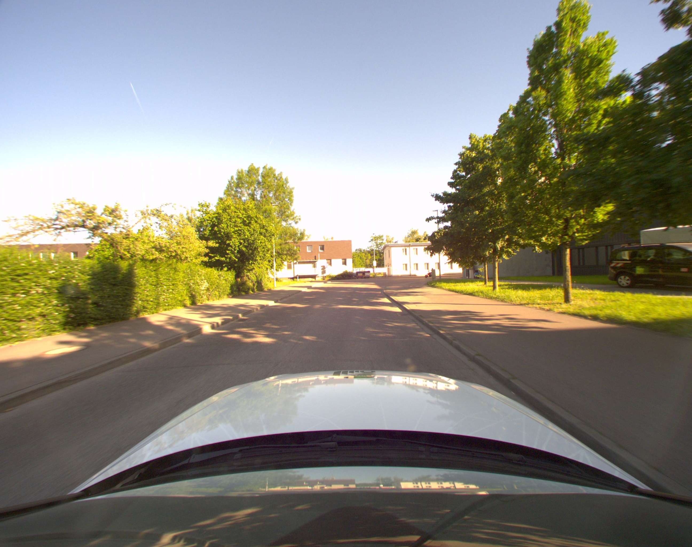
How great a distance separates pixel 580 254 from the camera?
1040 inches

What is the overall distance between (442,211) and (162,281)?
14.4 m

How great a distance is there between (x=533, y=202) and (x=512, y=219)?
1286mm

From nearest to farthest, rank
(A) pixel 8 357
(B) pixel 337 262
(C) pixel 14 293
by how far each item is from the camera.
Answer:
1. (A) pixel 8 357
2. (C) pixel 14 293
3. (B) pixel 337 262

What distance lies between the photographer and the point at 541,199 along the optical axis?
322 inches

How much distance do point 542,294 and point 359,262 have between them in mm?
68436

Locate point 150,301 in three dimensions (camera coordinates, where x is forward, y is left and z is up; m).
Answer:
(10.23, 7.92, -1.17)

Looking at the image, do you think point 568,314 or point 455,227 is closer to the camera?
point 568,314

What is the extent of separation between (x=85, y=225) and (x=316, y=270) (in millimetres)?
41603

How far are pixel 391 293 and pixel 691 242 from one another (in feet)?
40.2

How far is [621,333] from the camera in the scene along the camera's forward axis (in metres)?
5.02

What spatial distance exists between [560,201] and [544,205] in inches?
149

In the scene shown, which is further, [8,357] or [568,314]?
[568,314]

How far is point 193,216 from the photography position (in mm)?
20159

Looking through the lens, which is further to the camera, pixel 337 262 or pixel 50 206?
pixel 337 262

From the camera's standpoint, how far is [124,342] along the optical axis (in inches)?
239

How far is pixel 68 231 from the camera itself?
28.4 ft

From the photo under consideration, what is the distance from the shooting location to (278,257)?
30.8m

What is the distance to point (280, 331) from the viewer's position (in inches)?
277

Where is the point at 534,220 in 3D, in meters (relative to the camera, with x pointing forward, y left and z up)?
(8.64, -6.13, 1.69)

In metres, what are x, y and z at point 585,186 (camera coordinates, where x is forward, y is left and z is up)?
(4.59, -4.17, 1.49)

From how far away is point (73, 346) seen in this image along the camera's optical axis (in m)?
5.82

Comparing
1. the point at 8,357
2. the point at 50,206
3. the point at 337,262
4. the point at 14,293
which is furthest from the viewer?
the point at 337,262
